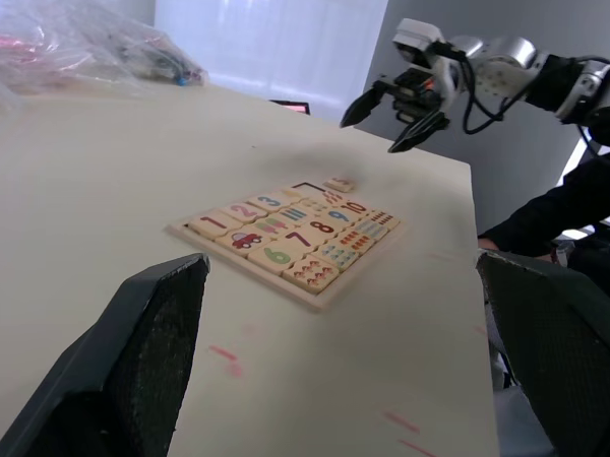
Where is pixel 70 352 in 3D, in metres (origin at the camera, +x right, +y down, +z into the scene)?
(-0.036, 0.019, 0.061)

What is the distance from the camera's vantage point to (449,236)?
1.348 ft

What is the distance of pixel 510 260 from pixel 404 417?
0.401 ft

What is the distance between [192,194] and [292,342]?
0.595 feet

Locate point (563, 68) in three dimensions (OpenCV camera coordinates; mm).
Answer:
(277, -171, 419)

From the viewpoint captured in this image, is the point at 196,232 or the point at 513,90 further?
the point at 513,90

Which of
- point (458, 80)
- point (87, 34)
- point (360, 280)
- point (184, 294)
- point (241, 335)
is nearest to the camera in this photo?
point (184, 294)

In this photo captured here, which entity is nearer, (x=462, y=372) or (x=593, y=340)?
(x=593, y=340)

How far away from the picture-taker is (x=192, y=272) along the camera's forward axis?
87 millimetres

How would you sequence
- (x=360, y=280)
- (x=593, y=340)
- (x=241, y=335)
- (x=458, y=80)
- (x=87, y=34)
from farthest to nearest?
1. (x=87, y=34)
2. (x=458, y=80)
3. (x=360, y=280)
4. (x=241, y=335)
5. (x=593, y=340)

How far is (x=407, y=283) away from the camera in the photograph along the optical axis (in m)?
0.300

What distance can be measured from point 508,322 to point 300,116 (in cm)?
76.7

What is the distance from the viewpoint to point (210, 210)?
32.4 cm

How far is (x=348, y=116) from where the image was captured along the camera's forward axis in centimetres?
48.1

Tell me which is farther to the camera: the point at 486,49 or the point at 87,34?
the point at 87,34

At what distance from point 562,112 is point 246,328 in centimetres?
41.5

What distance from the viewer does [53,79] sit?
0.513 m

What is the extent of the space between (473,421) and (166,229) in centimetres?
22.0

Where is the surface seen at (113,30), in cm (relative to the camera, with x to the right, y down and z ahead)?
(-34.3, -35.4, 70.4)

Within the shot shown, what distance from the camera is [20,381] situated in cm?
15.2

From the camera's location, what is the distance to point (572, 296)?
0.071 meters

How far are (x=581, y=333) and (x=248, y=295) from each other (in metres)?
0.191

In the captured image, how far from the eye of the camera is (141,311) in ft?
0.218
